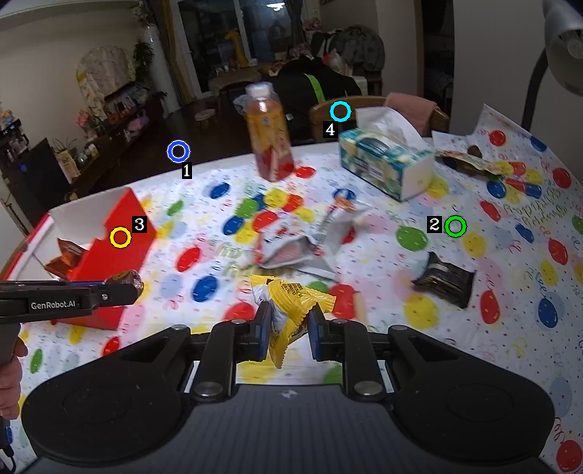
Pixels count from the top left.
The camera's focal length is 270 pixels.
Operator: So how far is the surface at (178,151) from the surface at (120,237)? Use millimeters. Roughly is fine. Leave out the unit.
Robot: 2652
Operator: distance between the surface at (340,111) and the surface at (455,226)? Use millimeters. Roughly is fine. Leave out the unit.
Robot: 593
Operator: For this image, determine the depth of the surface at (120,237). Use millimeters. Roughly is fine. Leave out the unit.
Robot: 367
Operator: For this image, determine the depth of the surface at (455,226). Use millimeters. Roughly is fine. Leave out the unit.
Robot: 358
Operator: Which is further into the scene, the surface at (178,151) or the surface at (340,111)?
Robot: surface at (178,151)
